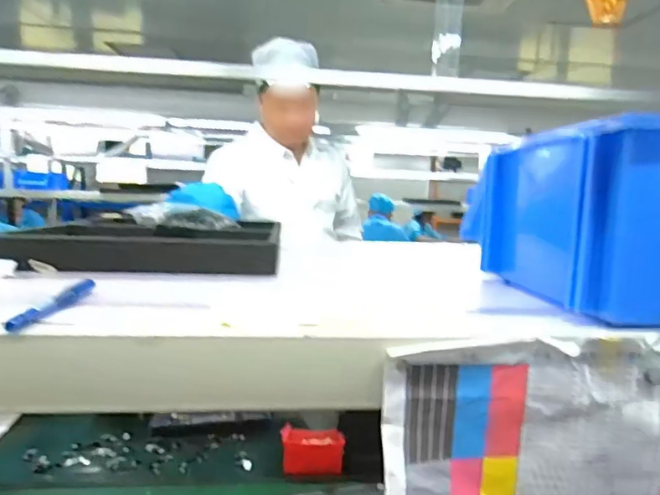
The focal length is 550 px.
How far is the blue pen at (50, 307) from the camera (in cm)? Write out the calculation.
Edges: (4, 329), (95, 284)
True size across the view ~ 7.3 cm
Apparent size = sqrt((95 - 4)**2 + (329 - 284)**2) = 102 px
Distance from the camera = focal length * true size / apparent size = 550 * 7.3 / 102 = 39.4 cm
